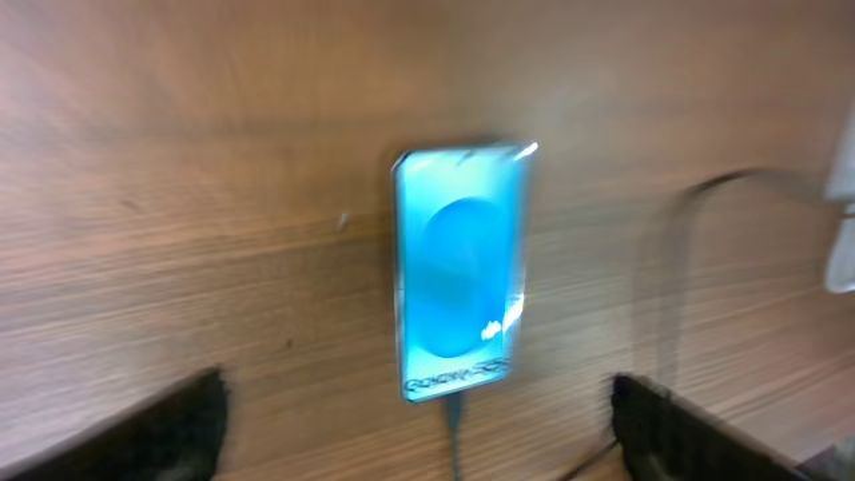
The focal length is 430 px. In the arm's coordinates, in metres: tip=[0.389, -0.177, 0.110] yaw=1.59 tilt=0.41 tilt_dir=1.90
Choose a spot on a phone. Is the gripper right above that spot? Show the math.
Phone: pixel (461, 185)
Going straight down, the gripper lands at: (325, 231)
Gap right in the image ≈ 0.067 m
Gap up in the image ≈ 0.019 m
Image right, in the arm's axes = (cos(yaw), sin(yaw)) = (cos(1.59), sin(1.59)) = (-0.019, 1.000)
Image up, in the arm's axes = (-sin(yaw), cos(yaw)) = (-1.000, -0.019)
Move = gap right × image right + gap up × image up = 0.067 × (-0.019, 1.000) + 0.019 × (-1.000, -0.019) = (-0.020, 0.067) m
Target = tip + move = (0.389, -0.177) + (-0.020, 0.067) = (0.369, -0.110) m
Distance to move = √((-0.020)² + 0.067²) = 0.070 m
Lined up (within 0.02 m)? 0.070 ≥ 0.02, so no
